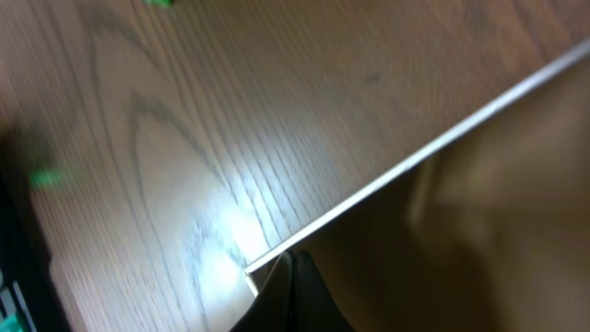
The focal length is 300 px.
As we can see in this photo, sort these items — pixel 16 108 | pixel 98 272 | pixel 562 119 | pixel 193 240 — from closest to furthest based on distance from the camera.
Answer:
pixel 562 119 → pixel 193 240 → pixel 98 272 → pixel 16 108

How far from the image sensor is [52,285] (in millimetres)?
270

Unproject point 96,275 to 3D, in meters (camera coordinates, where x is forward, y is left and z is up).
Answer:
(0.253, 0.167, -0.095)

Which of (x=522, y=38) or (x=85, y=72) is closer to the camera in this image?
(x=522, y=38)

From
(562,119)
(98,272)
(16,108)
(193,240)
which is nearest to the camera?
(562,119)

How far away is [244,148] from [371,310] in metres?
0.13

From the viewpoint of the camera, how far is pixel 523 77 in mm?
157

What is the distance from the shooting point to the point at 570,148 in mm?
151

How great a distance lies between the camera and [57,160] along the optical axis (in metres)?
0.27

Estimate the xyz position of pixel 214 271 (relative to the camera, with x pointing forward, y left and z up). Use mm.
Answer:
(217, 57, -78)

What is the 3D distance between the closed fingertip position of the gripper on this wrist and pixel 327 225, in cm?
9.9

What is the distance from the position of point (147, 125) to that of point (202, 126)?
0.05m

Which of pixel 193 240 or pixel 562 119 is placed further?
pixel 193 240

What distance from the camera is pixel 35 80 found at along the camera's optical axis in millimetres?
273

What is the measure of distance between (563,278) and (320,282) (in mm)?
157

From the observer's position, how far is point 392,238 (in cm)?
18.0

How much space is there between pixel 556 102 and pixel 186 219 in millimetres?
238

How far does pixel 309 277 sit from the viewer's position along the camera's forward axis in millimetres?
76

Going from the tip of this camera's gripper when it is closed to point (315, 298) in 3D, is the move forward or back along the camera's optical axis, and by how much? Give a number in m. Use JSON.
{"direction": "back", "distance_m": 0.028}

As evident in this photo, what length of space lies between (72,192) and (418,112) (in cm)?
28.6

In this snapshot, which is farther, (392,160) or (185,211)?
(185,211)

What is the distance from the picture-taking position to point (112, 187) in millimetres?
246

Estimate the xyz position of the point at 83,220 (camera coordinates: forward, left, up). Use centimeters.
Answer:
(25.7, 18.1, -4.9)

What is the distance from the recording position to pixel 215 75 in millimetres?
214

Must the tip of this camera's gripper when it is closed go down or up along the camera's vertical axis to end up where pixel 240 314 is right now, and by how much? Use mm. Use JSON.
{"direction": "down", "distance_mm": 71}

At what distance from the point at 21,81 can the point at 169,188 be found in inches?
7.62

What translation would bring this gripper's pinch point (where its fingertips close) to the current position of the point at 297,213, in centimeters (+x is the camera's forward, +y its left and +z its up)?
(10.2, -0.4, 0.3)
